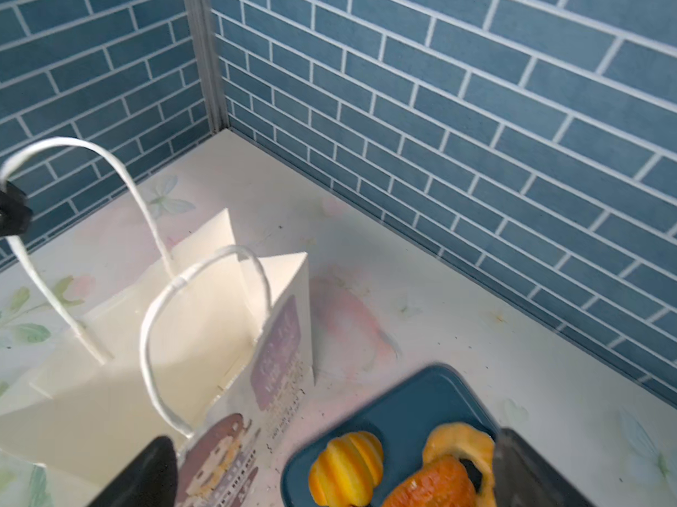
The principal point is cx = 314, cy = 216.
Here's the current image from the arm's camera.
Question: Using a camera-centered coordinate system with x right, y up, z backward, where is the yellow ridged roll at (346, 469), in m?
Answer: (0.020, -0.240, -0.416)

